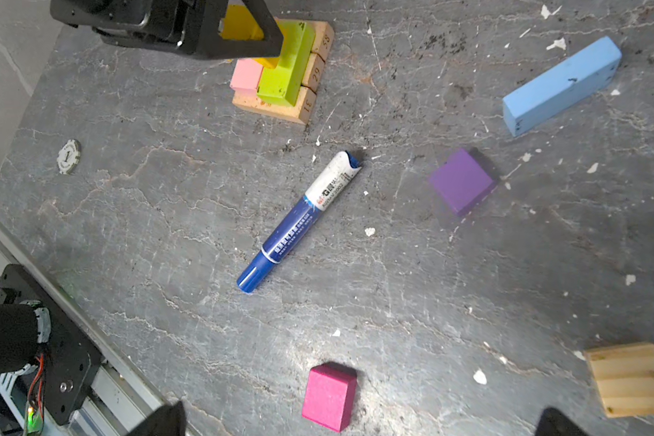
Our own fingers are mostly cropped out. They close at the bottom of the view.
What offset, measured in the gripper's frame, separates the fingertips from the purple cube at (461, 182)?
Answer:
right 6.6 centimeters, up 0.5 centimeters, forward 14.8 centimeters
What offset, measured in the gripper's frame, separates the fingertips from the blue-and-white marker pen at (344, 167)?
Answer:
left 0.9 centimeters, up 0.3 centimeters, forward 18.3 centimeters
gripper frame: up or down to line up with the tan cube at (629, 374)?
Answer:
down
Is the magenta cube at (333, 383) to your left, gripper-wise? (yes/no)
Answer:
yes
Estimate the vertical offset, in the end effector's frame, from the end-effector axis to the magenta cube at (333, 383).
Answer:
down 10.9 centimeters
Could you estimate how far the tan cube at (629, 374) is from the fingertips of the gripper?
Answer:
16.0 centimeters
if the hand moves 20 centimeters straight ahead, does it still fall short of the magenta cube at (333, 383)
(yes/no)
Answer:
no
